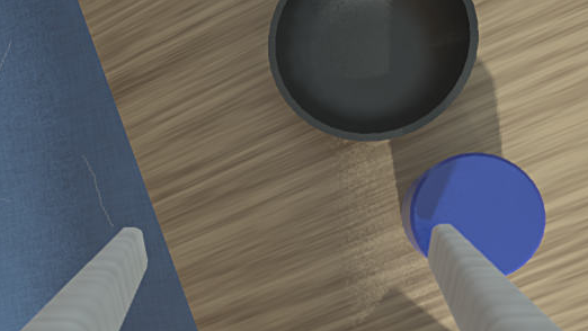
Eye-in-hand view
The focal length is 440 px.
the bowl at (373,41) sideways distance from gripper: 3.8 cm to the right
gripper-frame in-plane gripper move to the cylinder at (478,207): 6.4 cm to the right; 0.4 cm up
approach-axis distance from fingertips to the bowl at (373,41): 8.7 cm
